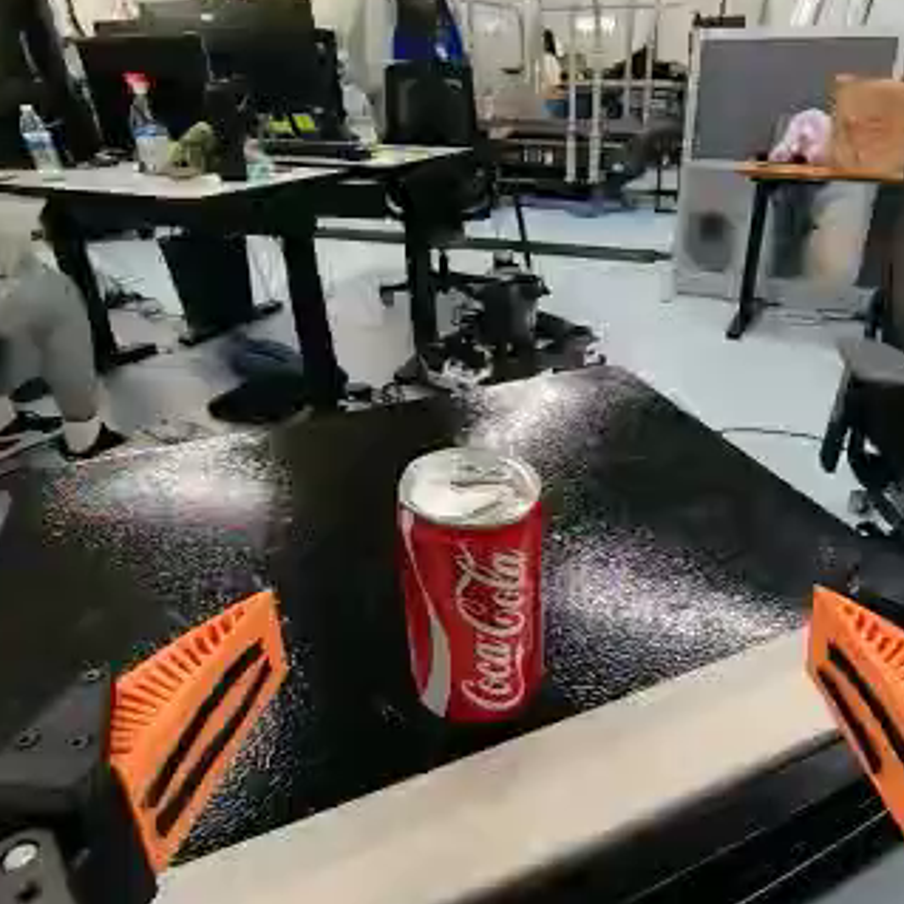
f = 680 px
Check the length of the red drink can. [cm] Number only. 12
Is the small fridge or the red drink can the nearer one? red drink can
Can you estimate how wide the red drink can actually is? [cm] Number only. 6
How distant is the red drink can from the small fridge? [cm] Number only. 21
